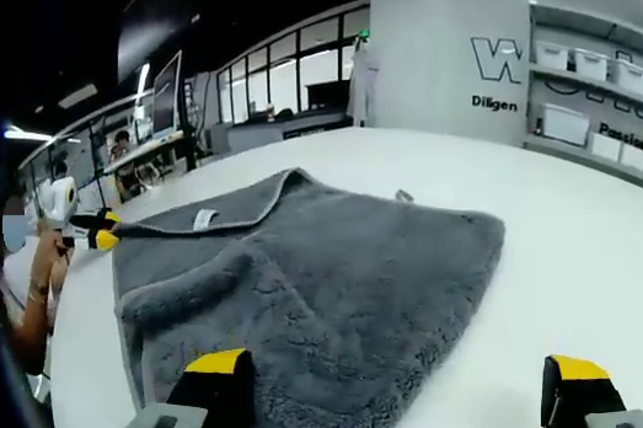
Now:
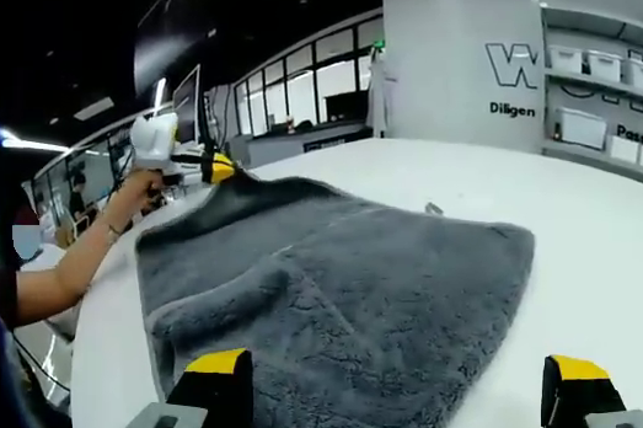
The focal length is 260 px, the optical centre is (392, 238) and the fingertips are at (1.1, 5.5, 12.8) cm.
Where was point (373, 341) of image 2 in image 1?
[331, 325]
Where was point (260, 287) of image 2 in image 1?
[224, 270]
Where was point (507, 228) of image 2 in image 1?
[477, 216]
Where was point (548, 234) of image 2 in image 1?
[522, 225]
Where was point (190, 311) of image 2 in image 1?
[157, 295]
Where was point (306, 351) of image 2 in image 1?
[266, 334]
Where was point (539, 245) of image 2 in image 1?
[509, 233]
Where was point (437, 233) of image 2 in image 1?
[404, 219]
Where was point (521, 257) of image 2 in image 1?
[489, 245]
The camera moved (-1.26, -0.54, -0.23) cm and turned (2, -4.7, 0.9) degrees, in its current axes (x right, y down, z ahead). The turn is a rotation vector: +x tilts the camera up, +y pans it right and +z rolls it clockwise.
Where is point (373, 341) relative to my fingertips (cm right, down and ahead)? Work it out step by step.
Same point in image 1: (331, 325)
Lens distortion: too large to triangulate
Depth ≈ 15.9 cm
Right of the camera ≈ -1.2 cm
Down from the camera ≈ 6.7 cm
From the fingertips = (right, down, depth) - fingertips = (-1.2, 6.7, 15.9) - (1.1, 5.5, 12.8) = (-2.3, 1.2, 3.1) cm
Between the fingers? no
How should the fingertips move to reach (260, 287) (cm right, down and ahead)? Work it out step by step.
Same point in image 1: (224, 270)
Lens distortion: too large to triangulate
Depth ≈ 18.0 cm
Right of the camera ≈ -10.2 cm
Down from the camera ≈ 3.8 cm
From the fingertips = (right, down, depth) - fingertips = (-10.2, 3.8, 18.0) - (1.1, 5.5, 12.8) = (-11.3, -1.7, 5.2) cm
Between the fingers? no
